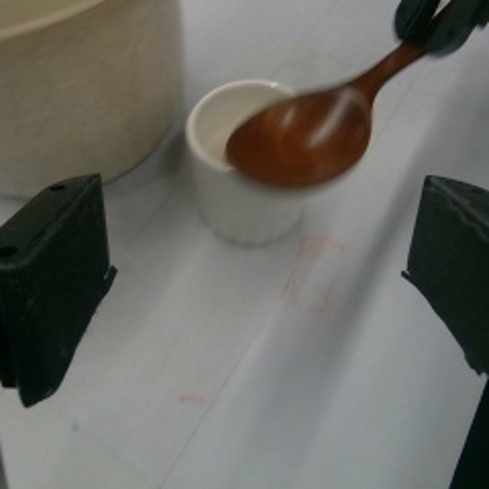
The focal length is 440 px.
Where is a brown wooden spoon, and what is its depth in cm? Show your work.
Pixel: (300, 141)
Edges: (326, 90), (359, 160)
Span in pixels = √((359 − 326)² + (160 − 90)²) = 77 px
Real span ≈ 3.0 cm
Depth = focal length × real span / span in pixels = 440 × 3.0 / 77 = 17.1 cm
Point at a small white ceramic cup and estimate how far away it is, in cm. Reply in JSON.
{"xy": [253, 210], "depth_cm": 22.3}
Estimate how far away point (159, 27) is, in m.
0.223
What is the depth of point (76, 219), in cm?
9.4
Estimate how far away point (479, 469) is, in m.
0.201
